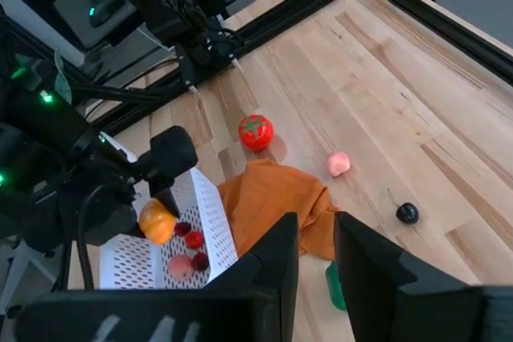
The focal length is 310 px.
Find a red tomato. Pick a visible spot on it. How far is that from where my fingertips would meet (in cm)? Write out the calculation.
Where the fingertips would meet: at (320, 223), depth: about 10.9 cm
Red tomato: at (256, 132), depth: about 46.6 cm
Forward = object depth - fingertip depth = 46.6 - 10.9 = 35.7 cm
Right of the fingertips: about -6.2 cm
Down from the fingertips: about -7.7 cm
Straight-line distance = sqrt(forward^2 + right^2 + down^2) = sqrt(35.7^2 + (-6.2)^2 + (-7.7)^2) = 37.0 cm
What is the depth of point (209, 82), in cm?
65.6
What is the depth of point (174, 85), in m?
0.661
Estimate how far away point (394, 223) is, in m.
0.361
